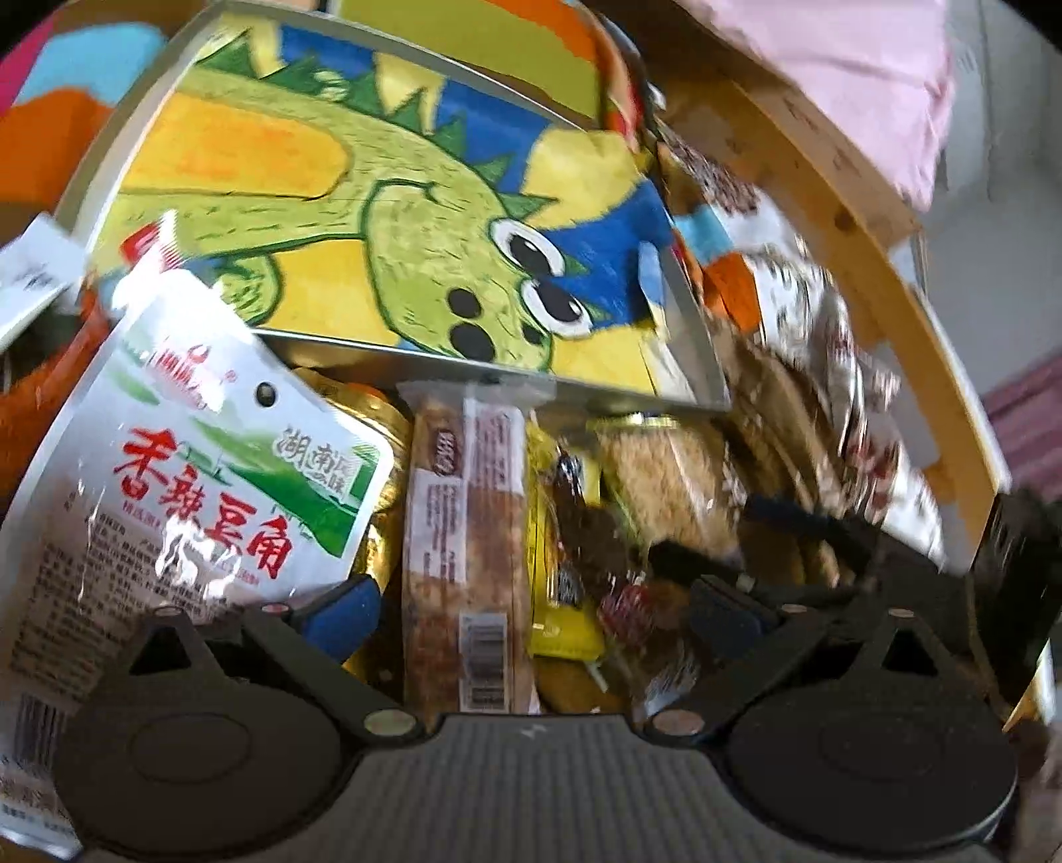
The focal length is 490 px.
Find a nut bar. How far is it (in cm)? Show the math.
Position in the image: (468, 544)
Edges: (403, 553), (523, 550)
Size in pixels = sqrt((523 - 403)^2 + (553 - 550)^2) = 120 px
Physical size: about 3.7 cm
Depth = focal length * physical size / size in pixels = 490 * 3.7 / 120 = 15.1 cm
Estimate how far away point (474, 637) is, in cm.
13.6
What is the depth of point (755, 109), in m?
0.48
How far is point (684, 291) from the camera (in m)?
0.32
